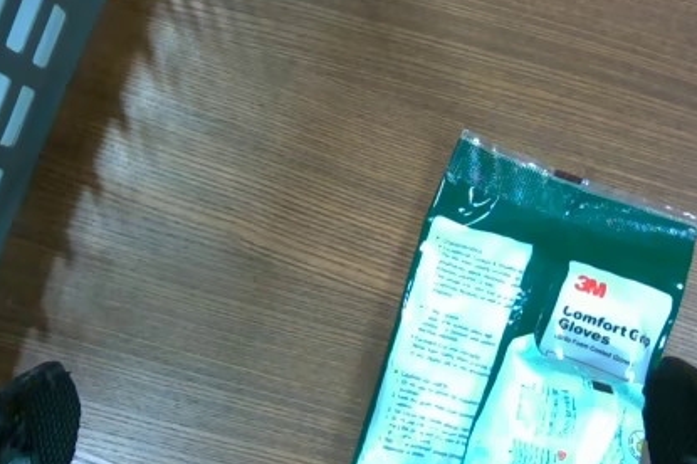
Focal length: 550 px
Camera view: the packet at (550,271) left or right of the gripper?
right
How far should the end effector advance along its axis to be level with the packet at (550,271) in m? Leave out the unit.
0.157
